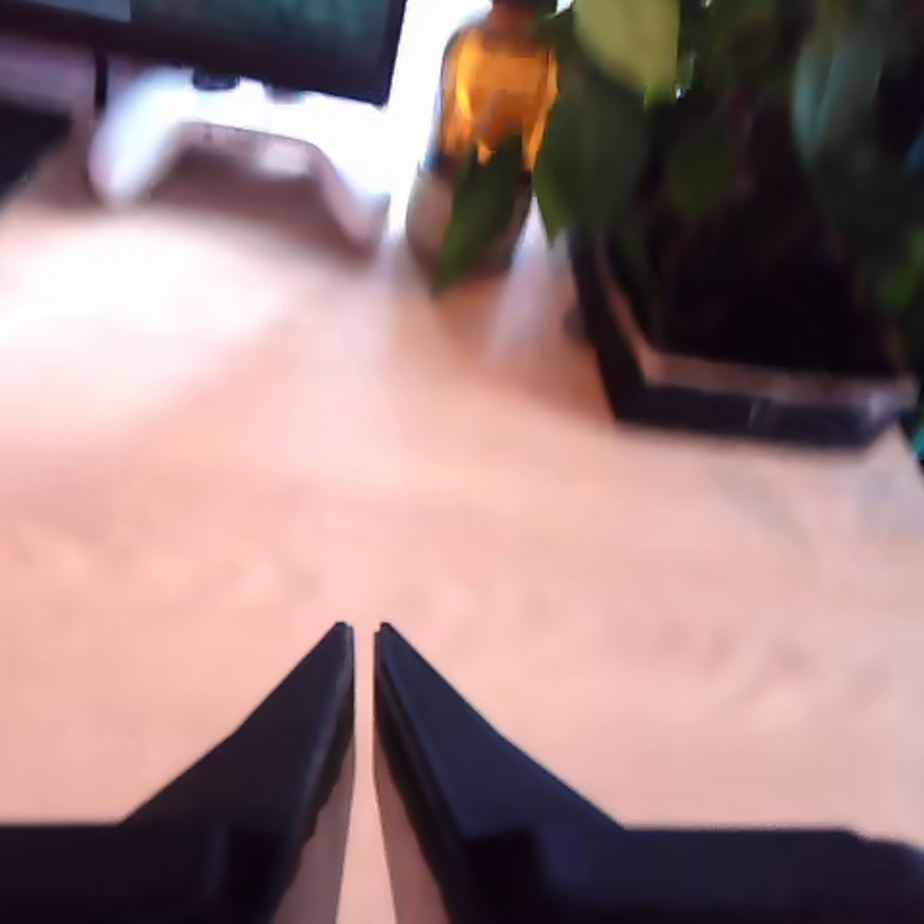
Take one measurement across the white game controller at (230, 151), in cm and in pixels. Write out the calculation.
Physical span ≈ 14.8 cm
Edges: (96, 130), (388, 176)
Apparent span = √((388 − 96)² + (176 − 130)²) = 296 px
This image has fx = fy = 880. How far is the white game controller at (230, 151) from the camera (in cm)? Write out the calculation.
Distance = focal length × physical span / apparent span = 880 × 14.8 / 296 = 44.0 cm
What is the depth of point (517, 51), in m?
0.361
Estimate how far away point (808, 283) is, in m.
0.417
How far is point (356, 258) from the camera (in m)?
0.453
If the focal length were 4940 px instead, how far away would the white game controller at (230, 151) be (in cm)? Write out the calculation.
Distance = focal length × physical span / apparent span = 4940 × 14.8 / 296 = 247.0 cm
